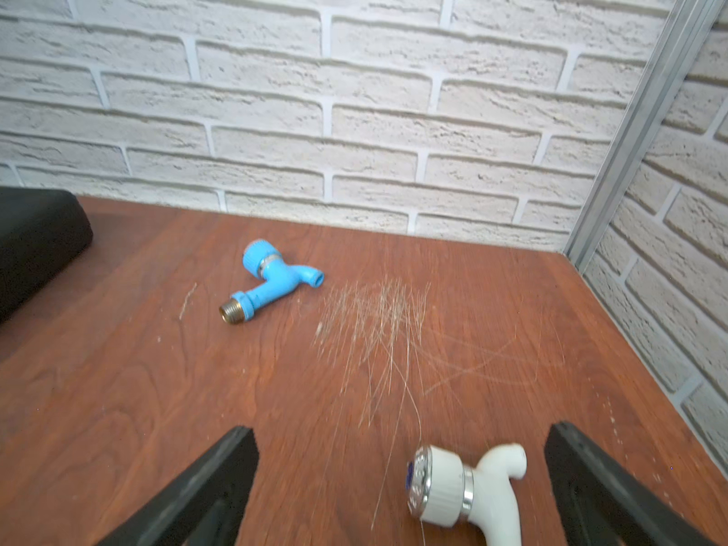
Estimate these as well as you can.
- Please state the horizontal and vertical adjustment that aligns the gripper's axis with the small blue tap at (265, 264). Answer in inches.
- It's 6.0 in to the left and 2.1 in down in the gripper's frame.
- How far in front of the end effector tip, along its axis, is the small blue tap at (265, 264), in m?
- About 0.233 m.
